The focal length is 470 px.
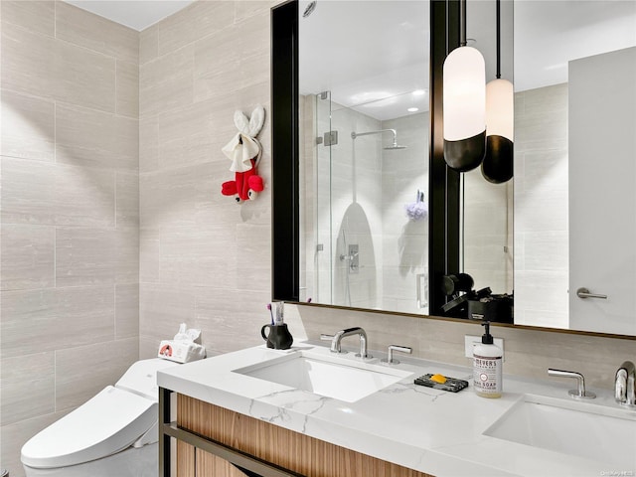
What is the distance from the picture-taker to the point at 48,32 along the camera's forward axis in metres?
2.14

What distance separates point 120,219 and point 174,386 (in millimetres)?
1319

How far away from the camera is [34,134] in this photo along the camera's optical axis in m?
2.09

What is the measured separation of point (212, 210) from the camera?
210 centimetres

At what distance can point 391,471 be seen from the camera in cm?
93

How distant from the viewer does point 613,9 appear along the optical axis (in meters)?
1.13

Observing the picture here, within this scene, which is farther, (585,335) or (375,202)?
(375,202)

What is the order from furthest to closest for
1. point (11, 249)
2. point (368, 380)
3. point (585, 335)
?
point (11, 249) > point (368, 380) > point (585, 335)

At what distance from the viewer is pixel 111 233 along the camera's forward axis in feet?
7.71

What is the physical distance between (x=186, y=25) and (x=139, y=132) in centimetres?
61

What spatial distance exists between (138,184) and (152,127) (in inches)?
12.0

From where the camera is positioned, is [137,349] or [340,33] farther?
[137,349]

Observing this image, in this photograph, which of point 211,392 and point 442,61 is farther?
point 442,61

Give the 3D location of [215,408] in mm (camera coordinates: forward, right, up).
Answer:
(1250, -273, -452)

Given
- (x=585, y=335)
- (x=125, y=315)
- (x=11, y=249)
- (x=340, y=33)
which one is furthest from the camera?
(x=125, y=315)

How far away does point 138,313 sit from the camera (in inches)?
96.9

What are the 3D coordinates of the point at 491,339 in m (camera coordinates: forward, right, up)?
(1.16, 0.43, -0.25)

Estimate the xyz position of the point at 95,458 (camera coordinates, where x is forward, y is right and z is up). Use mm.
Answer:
(1625, -766, -759)

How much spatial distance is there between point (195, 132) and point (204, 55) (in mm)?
352

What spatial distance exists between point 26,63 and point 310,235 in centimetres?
149

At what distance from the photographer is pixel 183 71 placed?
2.26m

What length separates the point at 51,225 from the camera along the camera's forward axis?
2.13 meters

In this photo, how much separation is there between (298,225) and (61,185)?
3.84 feet
